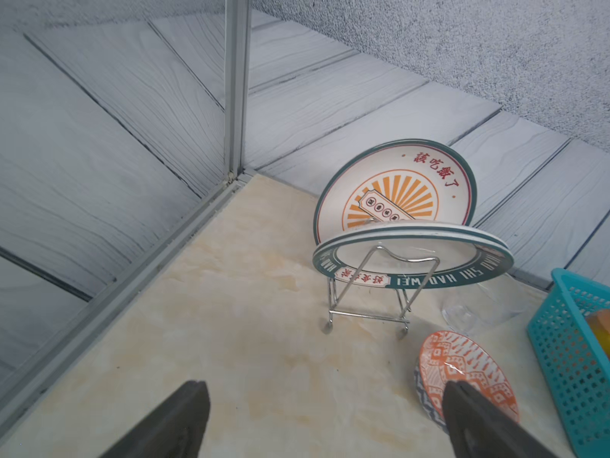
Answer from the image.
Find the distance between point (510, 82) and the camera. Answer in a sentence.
From the viewpoint of this photo, point (510, 82) is 0.370 m away.
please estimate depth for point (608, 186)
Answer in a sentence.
Point (608, 186) has a depth from the camera of 0.396 m.
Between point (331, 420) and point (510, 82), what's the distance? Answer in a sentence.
Point (510, 82) lies at a distance from point (331, 420) of about 0.489 m.
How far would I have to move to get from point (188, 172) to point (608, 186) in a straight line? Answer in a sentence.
Measured point to point, point (188, 172) and point (608, 186) are 0.682 m apart.
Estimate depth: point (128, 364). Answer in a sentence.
The camera is separated from point (128, 364) by 0.259 m.
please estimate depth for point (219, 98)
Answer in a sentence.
Point (219, 98) has a depth from the camera of 0.446 m.
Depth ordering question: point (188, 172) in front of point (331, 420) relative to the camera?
no
